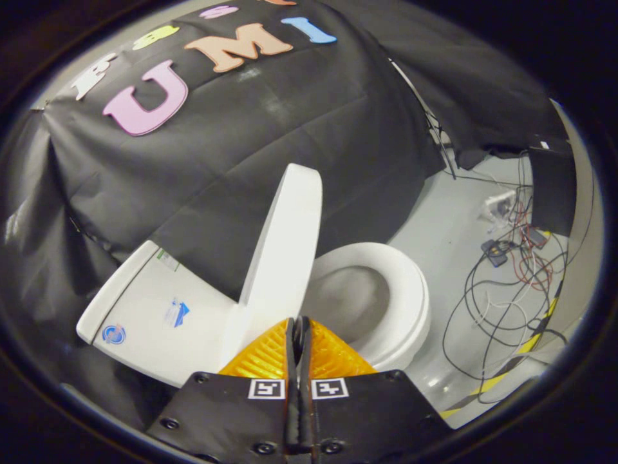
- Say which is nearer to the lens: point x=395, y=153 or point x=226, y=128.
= point x=226, y=128
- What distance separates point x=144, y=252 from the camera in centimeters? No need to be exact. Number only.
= 36
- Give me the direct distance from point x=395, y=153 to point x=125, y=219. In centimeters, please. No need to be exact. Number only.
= 104
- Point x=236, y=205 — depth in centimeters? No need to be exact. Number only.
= 63
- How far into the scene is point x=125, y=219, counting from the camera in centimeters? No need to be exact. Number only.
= 50
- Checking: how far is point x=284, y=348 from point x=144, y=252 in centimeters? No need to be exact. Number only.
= 44
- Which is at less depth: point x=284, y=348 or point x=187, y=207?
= point x=284, y=348
